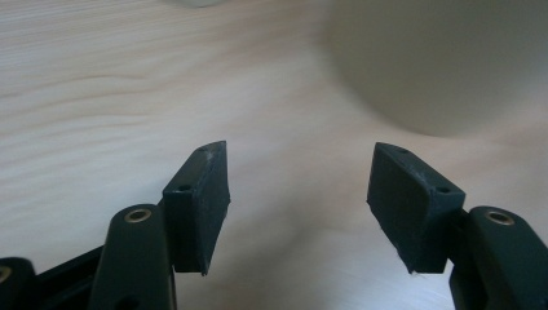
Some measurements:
> When you look at this photo, can you tell me which of the two, point (38, 221) or point (80, 274), is positioned farther away from the camera that took it?
Of point (38, 221) and point (80, 274), the camera is farther from point (38, 221).
> Farther one, point (279, 264) or point (234, 85)?
Between point (279, 264) and point (234, 85), the greater distance from the camera belongs to point (234, 85).
> What's the z-distance of point (180, 181) from the camera?
From the lens, point (180, 181) is about 7.6 cm away.
> point (384, 147) or point (226, 114) nearer to camera
Of point (384, 147) and point (226, 114), nearest the camera position is point (384, 147).
